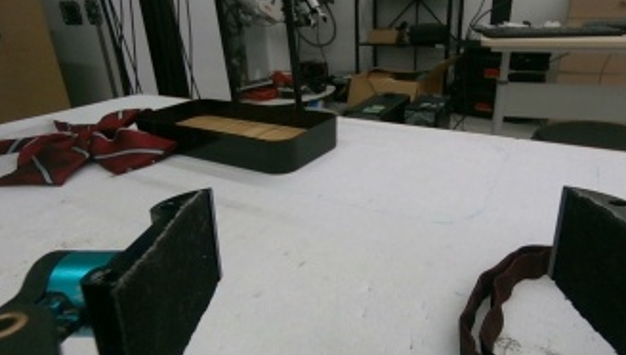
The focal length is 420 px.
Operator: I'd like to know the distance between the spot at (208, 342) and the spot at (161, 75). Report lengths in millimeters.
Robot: ~1442 millimeters
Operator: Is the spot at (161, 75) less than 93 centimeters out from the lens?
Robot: nope
